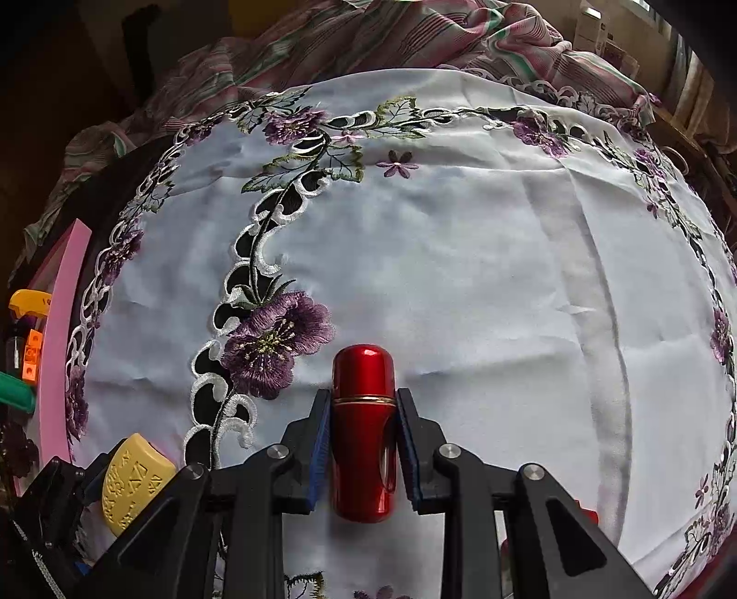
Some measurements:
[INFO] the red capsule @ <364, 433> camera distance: 4.0 inches
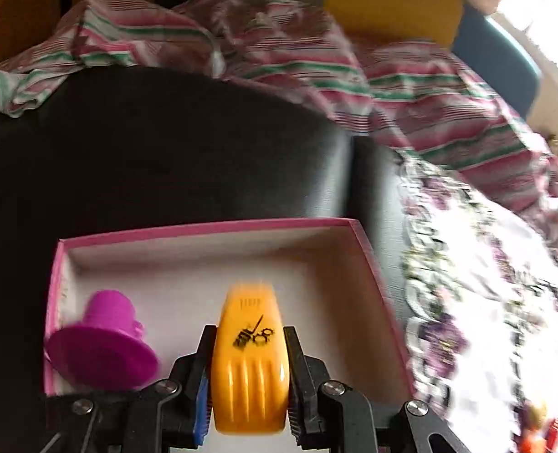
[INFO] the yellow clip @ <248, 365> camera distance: 3.2 inches
